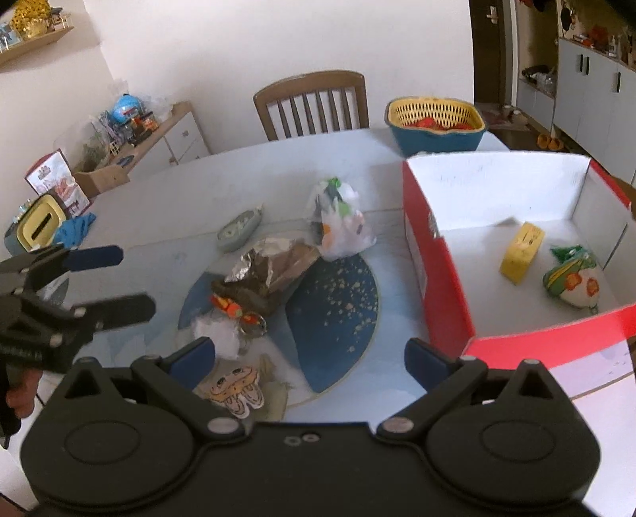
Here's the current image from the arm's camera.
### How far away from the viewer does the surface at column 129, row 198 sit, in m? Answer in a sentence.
The estimated depth of the surface at column 129, row 198 from the camera is 0.657 m.

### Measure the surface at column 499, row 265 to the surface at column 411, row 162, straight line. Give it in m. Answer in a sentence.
In the real scene, the surface at column 499, row 265 and the surface at column 411, row 162 are separated by 0.160 m, point to point.

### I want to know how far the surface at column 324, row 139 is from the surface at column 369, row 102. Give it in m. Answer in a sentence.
Measured in 3D, the distance from the surface at column 324, row 139 to the surface at column 369, row 102 is 0.752 m.

